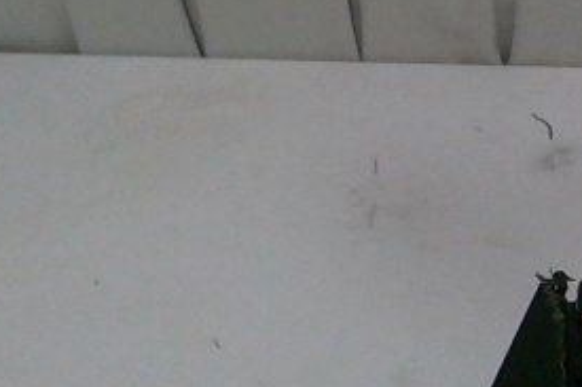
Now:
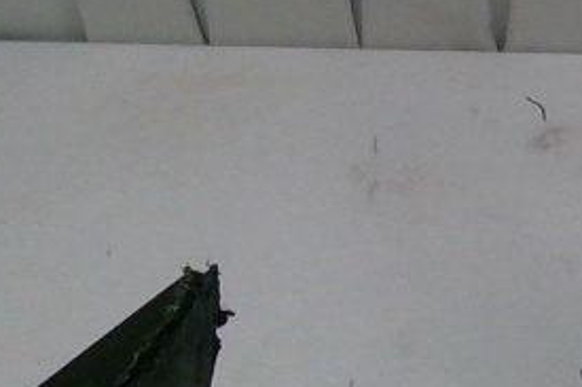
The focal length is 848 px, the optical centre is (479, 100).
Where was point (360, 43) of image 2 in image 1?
[361, 56]
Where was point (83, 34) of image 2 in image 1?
[75, 46]
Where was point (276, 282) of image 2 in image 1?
[270, 314]
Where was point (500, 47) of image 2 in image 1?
[505, 61]
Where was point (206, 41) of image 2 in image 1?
[202, 53]
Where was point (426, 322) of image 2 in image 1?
[427, 359]
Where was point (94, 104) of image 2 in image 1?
[84, 121]
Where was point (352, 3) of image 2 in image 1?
[352, 15]
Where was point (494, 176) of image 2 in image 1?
[498, 199]
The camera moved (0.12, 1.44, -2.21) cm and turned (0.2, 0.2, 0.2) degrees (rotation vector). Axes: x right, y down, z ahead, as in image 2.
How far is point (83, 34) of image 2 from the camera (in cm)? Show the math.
Same point in image 1: (75, 46)
Lens distortion: small
With the camera's turn undone = (75, 46) rotated by (-0.2, -0.2, -0.2) degrees = (71, 50)
Disparity in y = 50 − 34 = 16 px
Pixels from centre = 50 − 100 = -50 px
Depth = (focal length × move down − pixels from centre × move ahead) ÷ disparity = (848 × 1.44 − (-50) × (-2.21)) ÷ 16 = (1221.12 − 110.5) ÷ 16 = 1110.62 ÷ 16 = 69.4 cm
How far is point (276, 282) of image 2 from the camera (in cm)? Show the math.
Same point in image 1: (270, 314)
Lens distortion: small
With the camera's turn undone = (270, 314) rotated by (-0.2, -0.2, -0.2) degrees = (267, 318)
Disparity in y = 318 − 282 = 36 px
Pixels from centre = 318 − 100 = 218 px
Depth = (focal length × move down − pixels from centre × move ahead) ÷ disparity = (848 × 1.44 − 218 × (-2.21)) ÷ 36 = (1221.12 − (-481.78)) ÷ 36 = 1702.9 ÷ 36 = 47.3 cm
